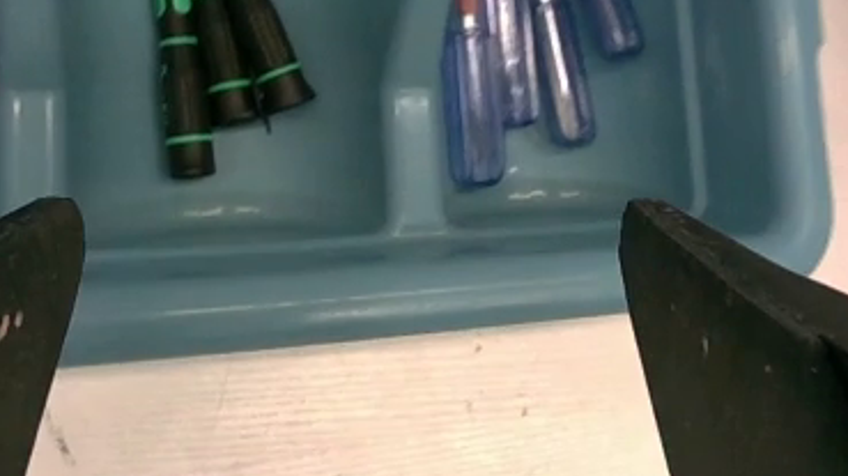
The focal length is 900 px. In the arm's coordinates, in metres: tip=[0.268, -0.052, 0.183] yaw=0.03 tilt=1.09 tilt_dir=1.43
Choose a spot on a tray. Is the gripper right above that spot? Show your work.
Tray: pixel (334, 290)
Where the gripper would land: (228, 245)
Error right in the image ≈ 0.025 m
Error up in the image ≈ -0.013 m
Image right, in the arm's axes = (cos(yaw), sin(yaw)) = (cos(0.03), sin(0.03)) = (1.000, 0.030)
Image up, in the arm's axes = (-sin(yaw), cos(yaw)) = (-0.030, 1.000)
Move = error right × image right + error up × image up = 0.025 × (1.000, 0.030) + (-0.013) × (-0.030, 1.000) = (0.025, -0.012) m
New position = tip + move = (0.268, -0.052) + (0.025, -0.012) = (0.293, -0.064) m
Length of the move = √(0.025² + (-0.012)²) = 0.028 m
Lined up (within 0.02 m)? 0.028 ≥ 0.02, so no
